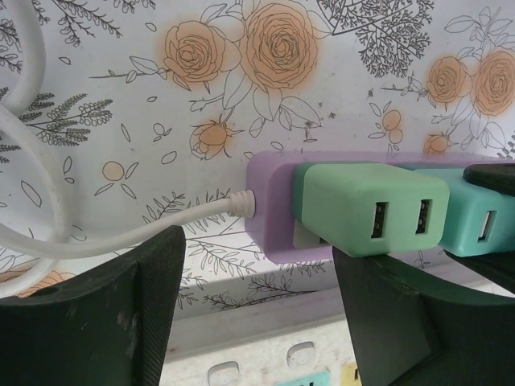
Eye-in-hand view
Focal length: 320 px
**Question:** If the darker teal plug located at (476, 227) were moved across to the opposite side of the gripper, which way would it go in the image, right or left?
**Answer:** left

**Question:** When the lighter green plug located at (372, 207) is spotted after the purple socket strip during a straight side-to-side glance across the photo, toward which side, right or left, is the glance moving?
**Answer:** right

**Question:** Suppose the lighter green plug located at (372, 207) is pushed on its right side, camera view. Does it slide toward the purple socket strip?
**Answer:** yes

